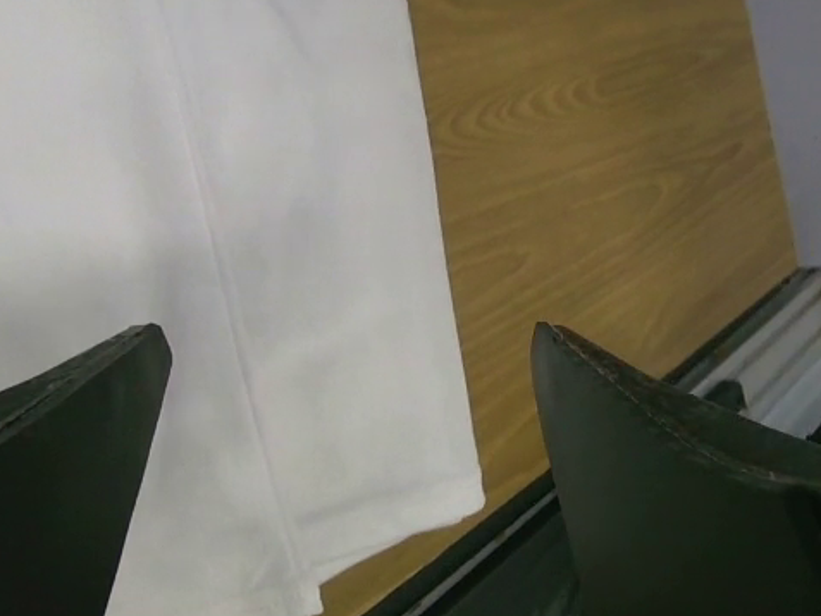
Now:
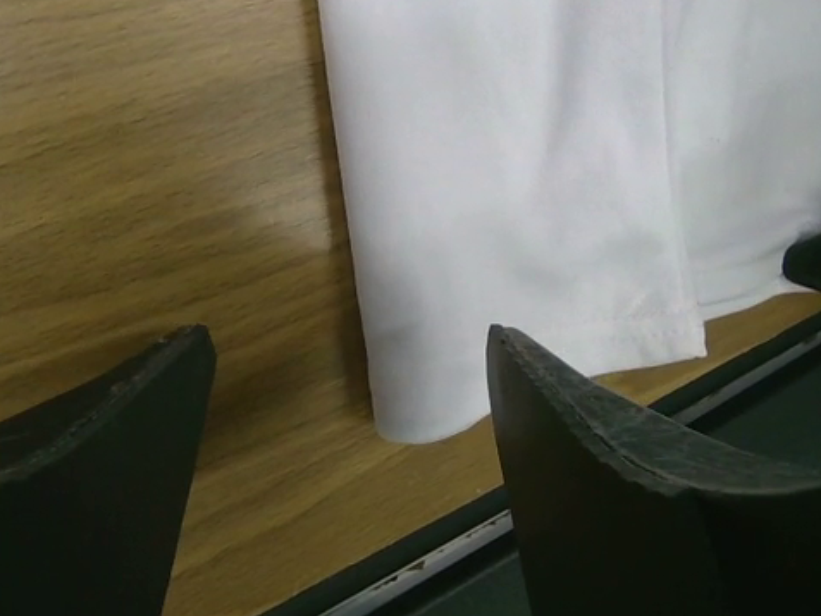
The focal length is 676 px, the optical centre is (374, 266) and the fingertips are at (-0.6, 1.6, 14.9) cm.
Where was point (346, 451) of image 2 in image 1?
out of view
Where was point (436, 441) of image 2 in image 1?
out of view
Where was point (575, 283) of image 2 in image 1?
[201, 568]
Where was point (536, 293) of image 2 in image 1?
[169, 583]
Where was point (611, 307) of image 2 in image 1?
[237, 584]
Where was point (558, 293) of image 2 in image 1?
[188, 580]
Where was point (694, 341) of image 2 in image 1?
[309, 602]
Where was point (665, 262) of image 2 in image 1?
[275, 538]
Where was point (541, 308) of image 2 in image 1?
[176, 596]
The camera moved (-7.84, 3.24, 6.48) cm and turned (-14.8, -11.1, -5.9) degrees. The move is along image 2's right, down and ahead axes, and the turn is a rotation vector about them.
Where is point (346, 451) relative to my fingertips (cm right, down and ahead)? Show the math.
Match in image 1: out of view, so can't triangulate
Estimated depth ≈ 18.2 cm
Right of the camera = (x - centre x) × depth / focal length = (346 - 374) × 18.2 / 676 = -0.8 cm
Down from the camera = (y - centre y) × depth / focal length = (451 - 266) × 18.2 / 676 = 5.0 cm
From the fingertips = (right, down, depth) - fingertips = (-0.8, 5.0, 18.2) - (-0.6, 1.6, 14.9) = (-0.2, 3.4, 3.3) cm
Would closing now pinch that exact spot? no
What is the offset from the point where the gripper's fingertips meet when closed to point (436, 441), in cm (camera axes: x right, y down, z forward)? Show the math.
Match in image 1: out of view, so can't triangulate
Estimated depth ≈ 19.5 cm
Right of the camera = (x - centre x) × depth / focal length = (436 - 374) × 19.5 / 676 = 1.8 cm
Down from the camera = (y - centre y) × depth / focal length = (441 - 266) × 19.5 / 676 = 5.0 cm
From the fingertips = (right, down, depth) - fingertips = (1.8, 5.0, 19.5) - (-0.6, 1.6, 14.9) = (2.4, 3.4, 4.6) cm
Would closing now pinch that exact spot? no
